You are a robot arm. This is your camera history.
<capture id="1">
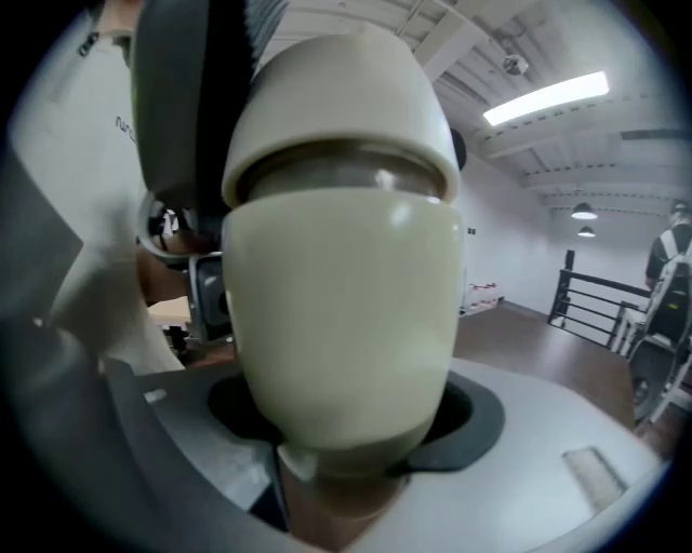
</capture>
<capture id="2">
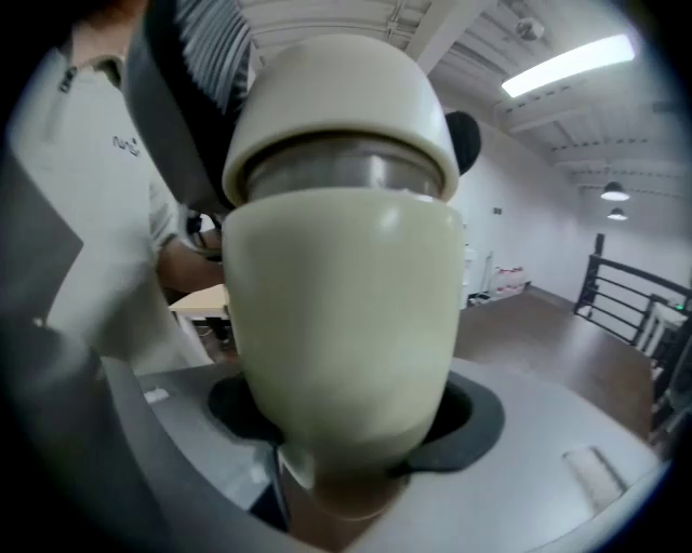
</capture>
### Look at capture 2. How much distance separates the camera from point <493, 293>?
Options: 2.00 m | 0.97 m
2.00 m

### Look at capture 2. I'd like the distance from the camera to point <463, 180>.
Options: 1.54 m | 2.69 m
1.54 m

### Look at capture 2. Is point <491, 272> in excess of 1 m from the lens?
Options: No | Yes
Yes

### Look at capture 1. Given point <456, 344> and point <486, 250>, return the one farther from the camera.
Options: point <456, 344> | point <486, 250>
point <486, 250>

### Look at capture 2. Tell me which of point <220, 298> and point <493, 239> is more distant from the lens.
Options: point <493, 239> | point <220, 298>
point <493, 239>

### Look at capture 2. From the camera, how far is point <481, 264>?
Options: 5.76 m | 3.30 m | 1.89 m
1.89 m

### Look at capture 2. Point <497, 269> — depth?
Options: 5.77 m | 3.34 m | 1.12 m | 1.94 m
1.94 m

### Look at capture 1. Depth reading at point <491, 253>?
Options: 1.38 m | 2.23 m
2.23 m

